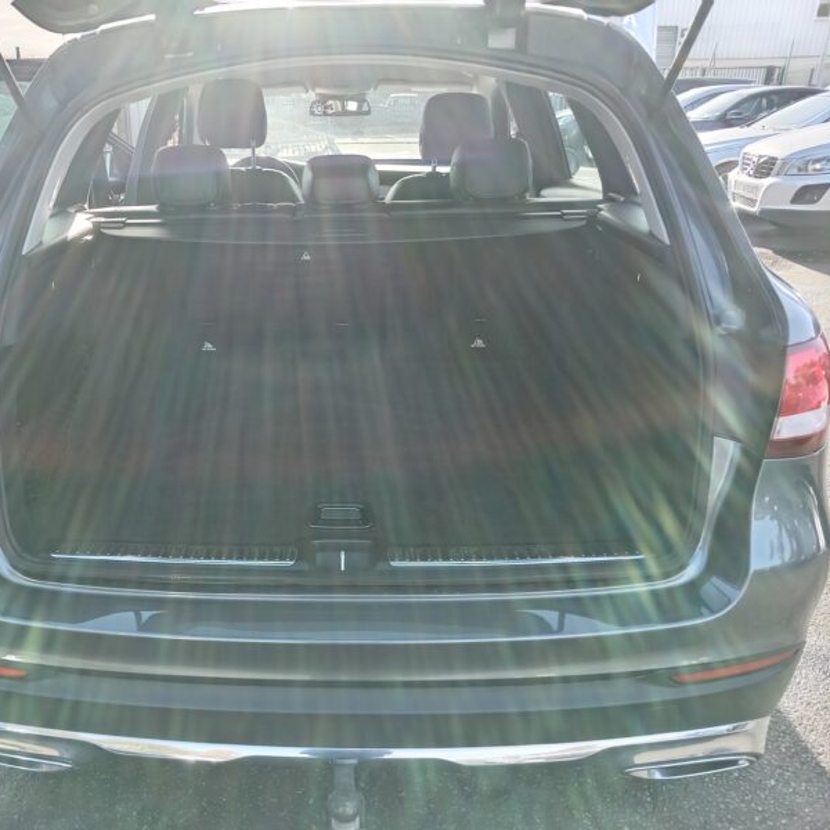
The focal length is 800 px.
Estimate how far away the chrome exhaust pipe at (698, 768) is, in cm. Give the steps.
Opposite edges: (626, 774), (756, 759)
Real size ≈ 24.1 cm
Size in pixels = √((756 - 626)² + (774 - 759)²) = 131 px
Distance = focal length × real size / size in pixels = 800 × 24.1 / 131 = 147.2 cm
